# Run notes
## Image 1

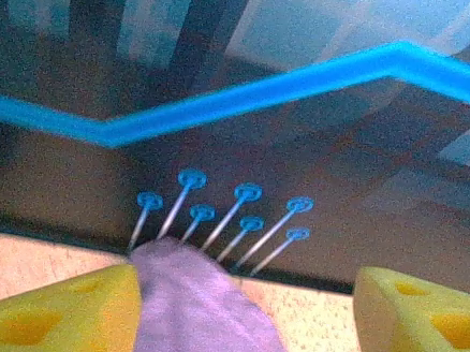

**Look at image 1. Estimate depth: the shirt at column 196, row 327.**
29.0cm.

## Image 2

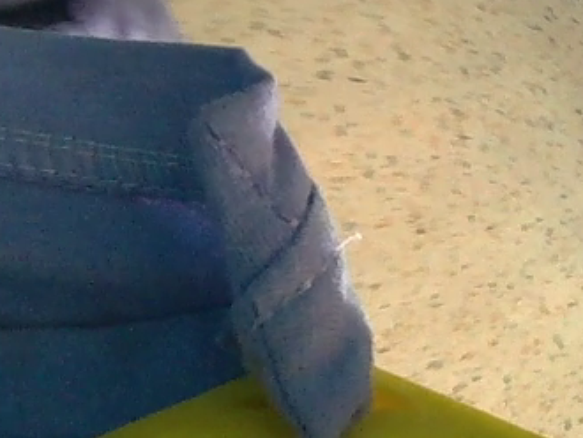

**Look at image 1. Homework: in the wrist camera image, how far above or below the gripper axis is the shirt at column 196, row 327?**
Down 17.9cm.

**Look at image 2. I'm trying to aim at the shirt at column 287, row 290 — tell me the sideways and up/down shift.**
Left 0.4cm, up 2.6cm.

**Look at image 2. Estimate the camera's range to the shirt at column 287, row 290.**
7.3cm.

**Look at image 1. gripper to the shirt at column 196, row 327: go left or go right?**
Left.

